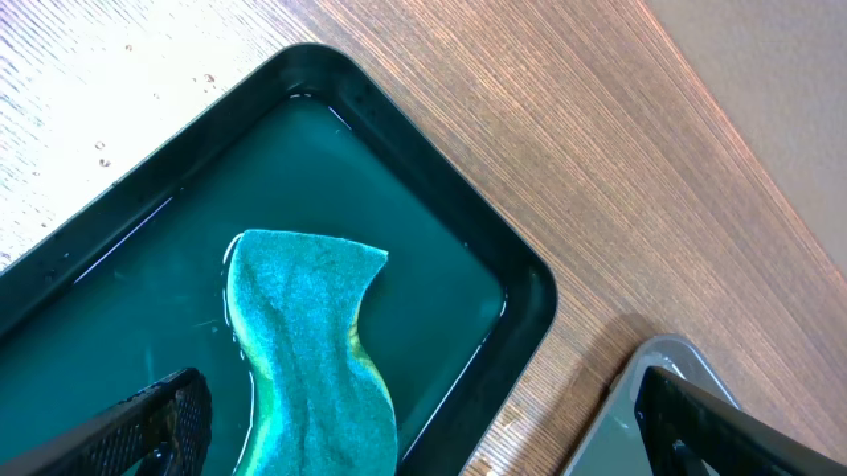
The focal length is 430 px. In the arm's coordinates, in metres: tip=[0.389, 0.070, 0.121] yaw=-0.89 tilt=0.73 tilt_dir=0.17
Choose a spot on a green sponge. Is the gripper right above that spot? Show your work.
Green sponge: at (301, 275)
Going straight down, the gripper lands at: (328, 350)
Offset right in the image ~ -0.013 m
Offset up in the image ~ 0.032 m
Image right, in the arm's axes = (cos(yaw), sin(yaw)) = (cos(-0.89), sin(-0.89)) = (0.629, -0.777)
Image up, in the arm's axes = (-sin(yaw), cos(yaw)) = (0.777, 0.629)
Move = offset right * image right + offset up * image up = -0.013 * (0.629, -0.777) + 0.032 * (0.777, 0.629) = (0.017, 0.030) m
New position = tip + move = (0.389, 0.070) + (0.017, 0.030) = (0.406, 0.100) m
Length of the move = sqrt(0.017**2 + 0.030**2) = 0.034 m
Lined up (within 0.02 m)? 0.034 >= 0.02, so no
